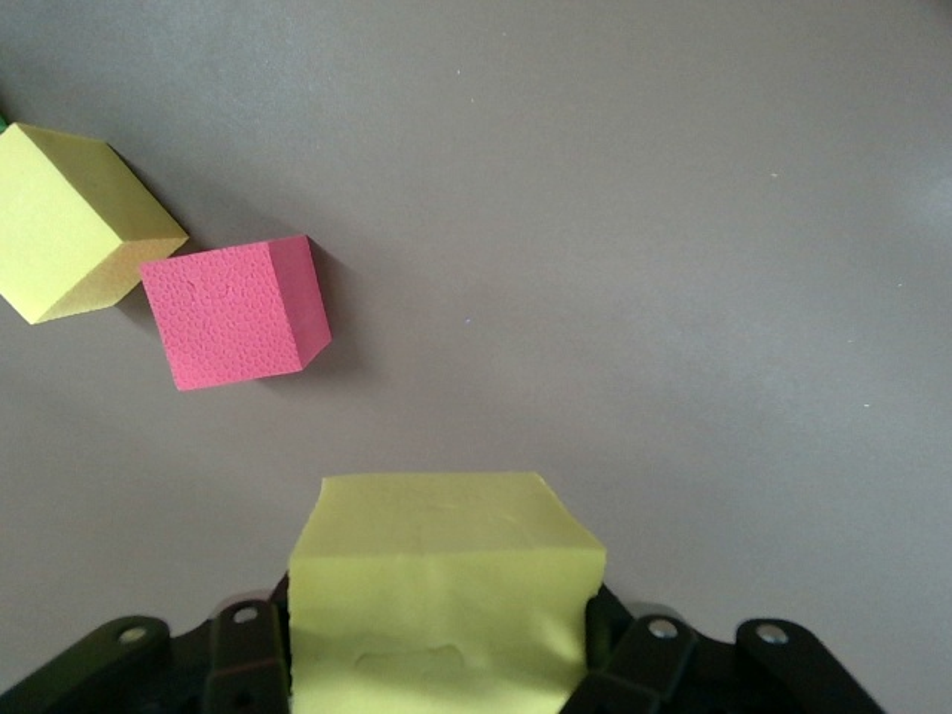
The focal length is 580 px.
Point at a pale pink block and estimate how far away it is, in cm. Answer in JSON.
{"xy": [240, 311], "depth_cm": 25.8}
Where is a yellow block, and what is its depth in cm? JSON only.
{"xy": [441, 591], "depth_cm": 11.3}
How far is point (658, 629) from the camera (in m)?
0.109
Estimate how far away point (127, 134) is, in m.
0.293
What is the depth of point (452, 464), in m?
0.346
